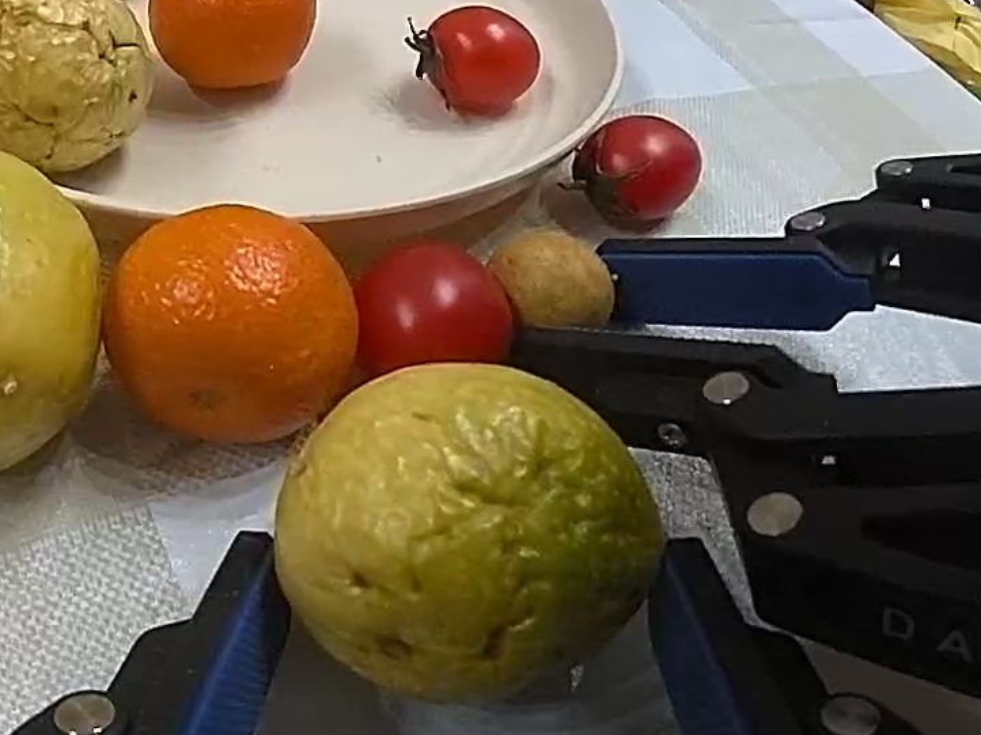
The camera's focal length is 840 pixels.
### Camera distance of the wrinkled yellow-green fruit at (472, 535)?
104 millimeters.

### will need to grip the wrinkled yellow-green fruit at (472, 535), how wide is it
Just about 52 millimeters.

### Which has more distance from the camera: the cream plate or the small brown fruit at (555, 284)?
It's the cream plate.

